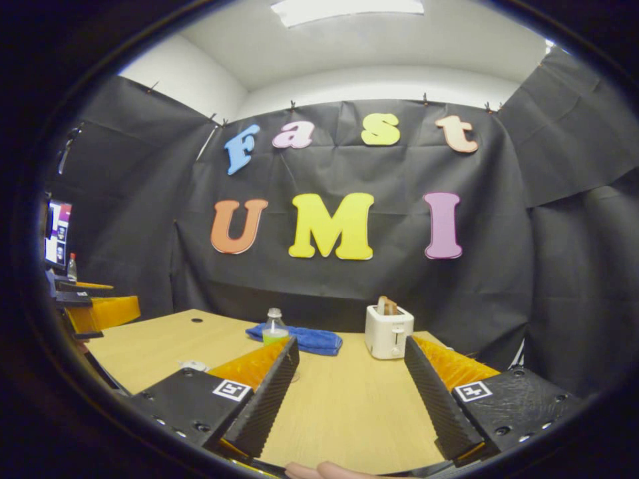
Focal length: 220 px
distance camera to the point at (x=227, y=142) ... 51.0 inches
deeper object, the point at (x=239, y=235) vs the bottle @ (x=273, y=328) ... The point at (x=239, y=235)
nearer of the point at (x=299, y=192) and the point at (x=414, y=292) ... The point at (x=414, y=292)
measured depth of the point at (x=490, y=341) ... 20.4 inches
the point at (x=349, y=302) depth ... 30.9 inches
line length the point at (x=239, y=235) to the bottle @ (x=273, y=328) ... 28.2 inches
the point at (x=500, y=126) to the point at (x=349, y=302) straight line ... 52.2 inches
